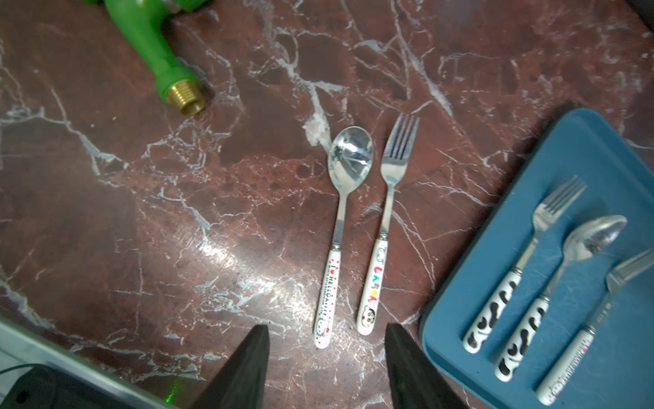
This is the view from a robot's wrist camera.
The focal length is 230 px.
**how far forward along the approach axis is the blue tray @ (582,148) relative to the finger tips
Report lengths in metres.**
0.161 metres ahead.

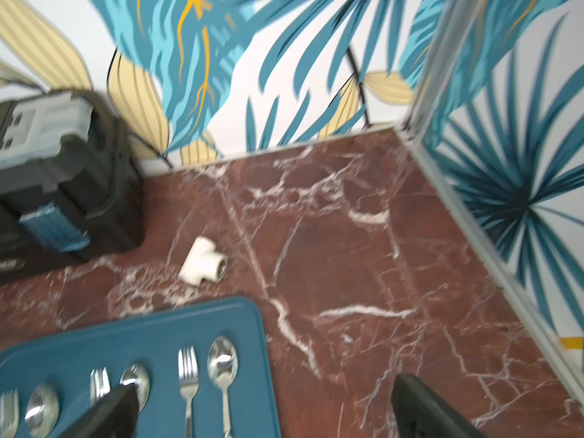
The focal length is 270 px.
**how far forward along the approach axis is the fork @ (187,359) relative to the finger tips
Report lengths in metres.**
0.185 metres ahead.

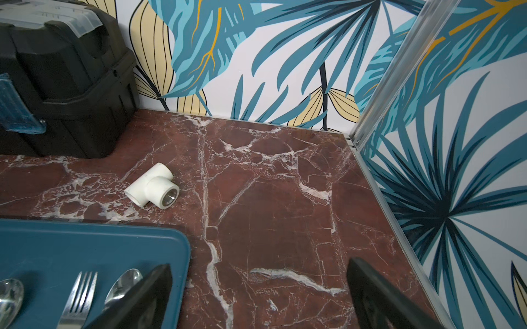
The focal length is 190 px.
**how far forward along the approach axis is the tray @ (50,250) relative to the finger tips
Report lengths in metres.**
0.091 metres ahead.

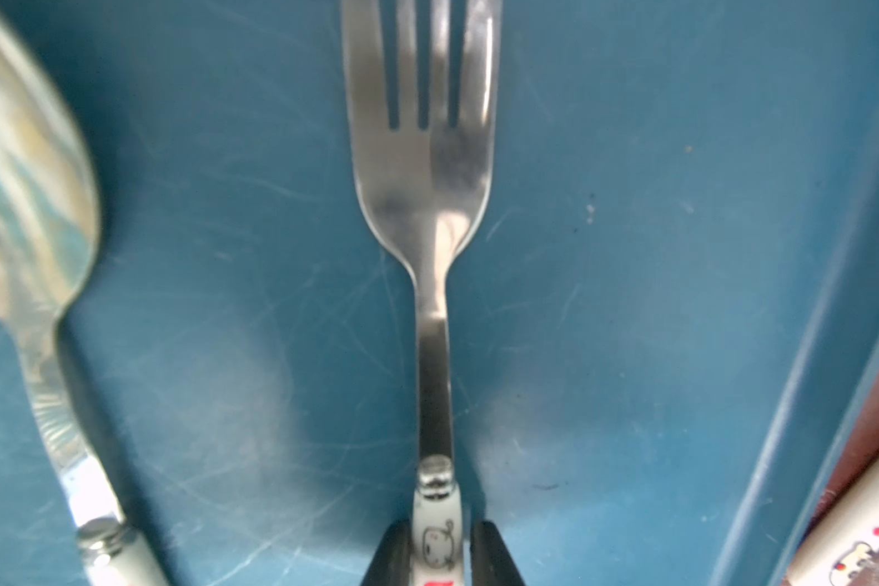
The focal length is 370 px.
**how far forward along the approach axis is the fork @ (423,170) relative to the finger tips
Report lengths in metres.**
0.007 metres ahead.

